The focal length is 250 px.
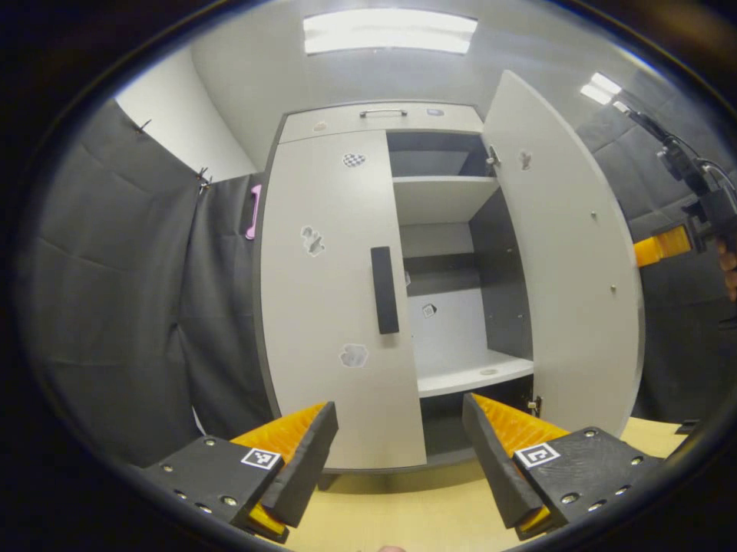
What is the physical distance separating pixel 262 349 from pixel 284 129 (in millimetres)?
604

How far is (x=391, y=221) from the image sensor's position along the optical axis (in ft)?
1.43

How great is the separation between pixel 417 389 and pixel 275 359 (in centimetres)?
26.4

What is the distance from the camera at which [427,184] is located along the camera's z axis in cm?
48.9

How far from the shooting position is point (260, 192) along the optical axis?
1.550 ft

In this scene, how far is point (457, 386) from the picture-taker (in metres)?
0.40

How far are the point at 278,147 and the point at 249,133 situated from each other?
2.00 metres

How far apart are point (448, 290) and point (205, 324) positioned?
988mm

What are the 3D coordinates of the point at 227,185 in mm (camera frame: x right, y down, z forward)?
(-735, -520, 1033)

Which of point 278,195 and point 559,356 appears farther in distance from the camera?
point 278,195

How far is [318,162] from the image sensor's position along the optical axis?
1.568ft

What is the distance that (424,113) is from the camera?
49.8cm

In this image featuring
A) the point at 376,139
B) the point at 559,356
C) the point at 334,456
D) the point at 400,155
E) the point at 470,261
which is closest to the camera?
the point at 559,356

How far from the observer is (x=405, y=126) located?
48.8cm

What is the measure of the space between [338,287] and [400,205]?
1.033 ft

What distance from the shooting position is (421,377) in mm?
514

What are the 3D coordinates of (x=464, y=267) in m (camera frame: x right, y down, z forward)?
(0.301, -0.030, 0.726)

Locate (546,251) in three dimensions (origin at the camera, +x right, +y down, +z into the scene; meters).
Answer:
(0.301, -0.051, 0.336)

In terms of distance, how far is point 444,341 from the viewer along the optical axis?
0.69 meters

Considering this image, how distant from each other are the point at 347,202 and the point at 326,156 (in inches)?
6.13

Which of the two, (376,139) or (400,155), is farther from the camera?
(400,155)

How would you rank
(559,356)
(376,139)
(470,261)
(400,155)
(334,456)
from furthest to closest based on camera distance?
(470,261)
(400,155)
(376,139)
(334,456)
(559,356)

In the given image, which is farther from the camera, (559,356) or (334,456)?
(334,456)
